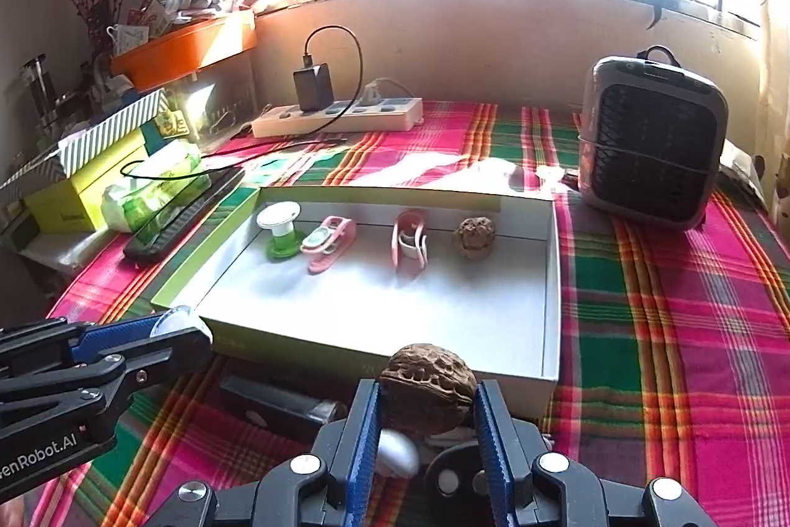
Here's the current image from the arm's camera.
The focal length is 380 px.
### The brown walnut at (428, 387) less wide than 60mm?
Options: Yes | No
Yes

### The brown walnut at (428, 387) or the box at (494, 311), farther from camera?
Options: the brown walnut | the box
the box

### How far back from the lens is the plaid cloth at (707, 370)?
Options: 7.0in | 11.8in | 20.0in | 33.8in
7.0in

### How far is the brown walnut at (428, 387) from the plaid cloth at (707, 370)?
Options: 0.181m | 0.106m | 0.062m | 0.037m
0.181m

